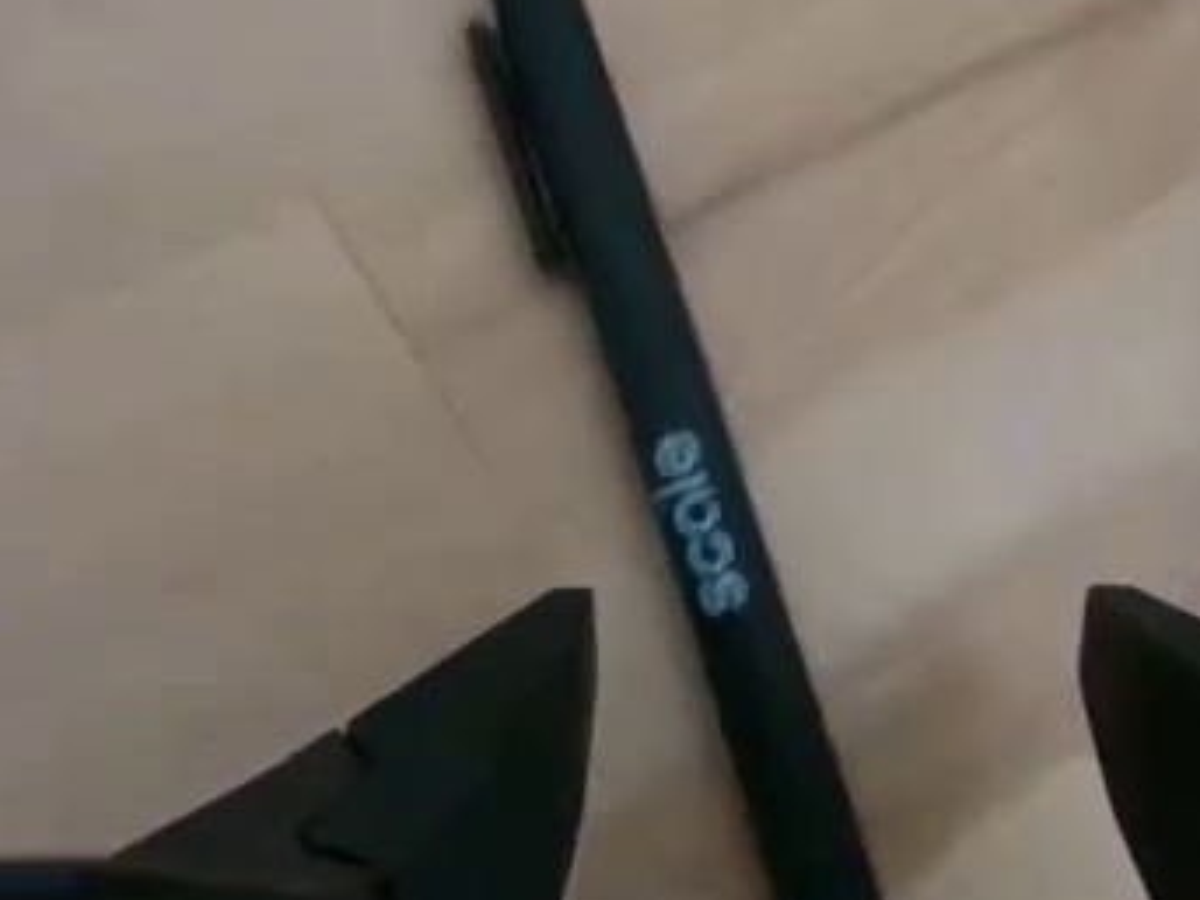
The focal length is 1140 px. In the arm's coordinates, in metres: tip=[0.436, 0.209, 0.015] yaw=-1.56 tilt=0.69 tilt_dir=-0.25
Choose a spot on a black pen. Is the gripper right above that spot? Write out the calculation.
Black pen: pixel (666, 471)
Spot straight below the gripper: (797, 648)
Error right in the image ≈ -0.015 m
Error up in the image ≈ 0.018 m
Image right, in the arm's axes = (cos(yaw), sin(yaw)) = (cos(-1.56), sin(-1.56)) = (0.011, -1.000)
Image up, in the arm's axes = (-sin(yaw), cos(yaw)) = (1.000, 0.011)
Move = error right · image right + error up · image up = -0.015 · (0.011, -1.000) + 0.018 · (1.000, 0.011) = (0.018, 0.015) m
Target = tip + move = (0.436, 0.209) + (0.018, 0.015) = (0.454, 0.224) m
Length of the move = √(0.018² + 0.015²) = 0.023 m
Lined up (within 0.02 m)? 0.023 ≥ 0.02, so no
